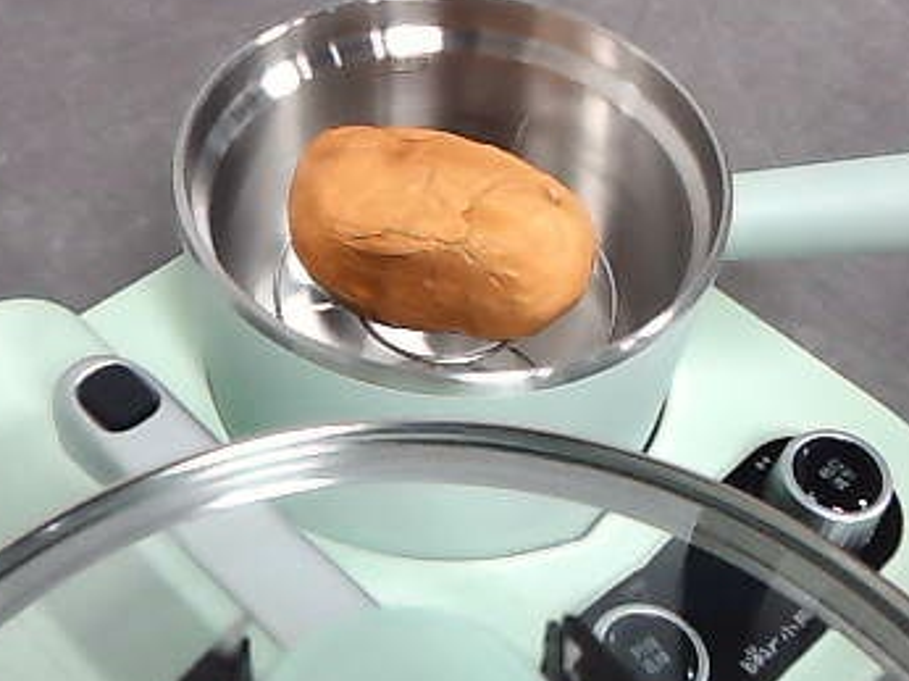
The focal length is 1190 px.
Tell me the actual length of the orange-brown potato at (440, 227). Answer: The physical length of the orange-brown potato at (440, 227) comes to roughly 3.5in.
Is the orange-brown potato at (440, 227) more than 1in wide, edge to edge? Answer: yes
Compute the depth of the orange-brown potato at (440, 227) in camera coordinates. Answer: The distance between the lens and the orange-brown potato at (440, 227) is 12.9in.
